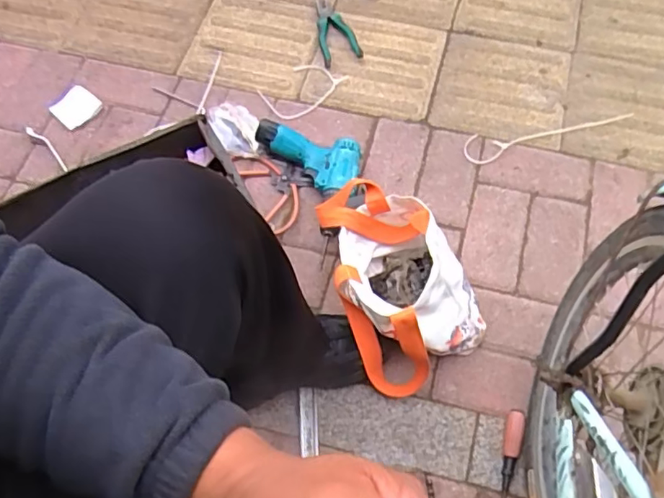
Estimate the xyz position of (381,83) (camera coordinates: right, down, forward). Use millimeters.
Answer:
(96, -310, 1051)

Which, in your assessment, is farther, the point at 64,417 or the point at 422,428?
the point at 422,428

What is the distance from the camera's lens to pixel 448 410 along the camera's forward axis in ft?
2.596

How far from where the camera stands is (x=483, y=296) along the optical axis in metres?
0.856

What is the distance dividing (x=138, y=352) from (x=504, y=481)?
0.615 meters

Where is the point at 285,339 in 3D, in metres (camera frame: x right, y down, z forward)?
(-0.057, 0.113, 0.680)

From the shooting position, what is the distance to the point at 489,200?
0.932 m

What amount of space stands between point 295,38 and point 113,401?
3.153 ft

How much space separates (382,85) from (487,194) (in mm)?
295

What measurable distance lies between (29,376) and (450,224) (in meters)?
0.735

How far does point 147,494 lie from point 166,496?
0.035 feet

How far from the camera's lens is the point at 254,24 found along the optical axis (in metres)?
1.130

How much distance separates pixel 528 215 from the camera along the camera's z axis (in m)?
0.913

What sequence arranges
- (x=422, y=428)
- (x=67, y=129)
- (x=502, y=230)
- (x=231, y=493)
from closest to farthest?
(x=231, y=493), (x=422, y=428), (x=502, y=230), (x=67, y=129)

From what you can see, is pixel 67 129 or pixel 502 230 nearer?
pixel 502 230

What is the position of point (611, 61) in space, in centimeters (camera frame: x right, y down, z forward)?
(51.9, -34.7, 101.5)

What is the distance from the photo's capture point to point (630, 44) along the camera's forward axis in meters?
1.023

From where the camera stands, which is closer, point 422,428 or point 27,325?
point 27,325

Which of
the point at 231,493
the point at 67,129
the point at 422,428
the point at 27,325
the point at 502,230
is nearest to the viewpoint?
the point at 231,493

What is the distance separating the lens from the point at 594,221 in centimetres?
89.7

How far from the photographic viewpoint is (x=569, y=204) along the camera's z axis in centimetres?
91.5

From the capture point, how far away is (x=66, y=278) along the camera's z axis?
0.333 meters

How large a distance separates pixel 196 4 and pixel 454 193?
659 mm
